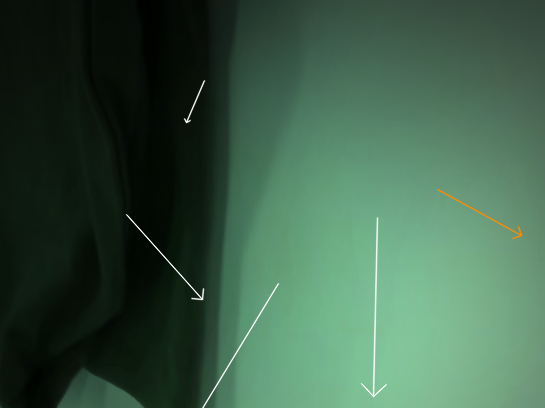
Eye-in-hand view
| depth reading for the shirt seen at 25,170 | 26 centimetres. |
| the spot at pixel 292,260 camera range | 20 centimetres. |
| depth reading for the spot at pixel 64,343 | 25 centimetres. |
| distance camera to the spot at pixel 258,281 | 21 centimetres. |
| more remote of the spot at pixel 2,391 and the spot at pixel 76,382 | The spot at pixel 76,382. |
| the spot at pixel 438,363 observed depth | 17 centimetres. |
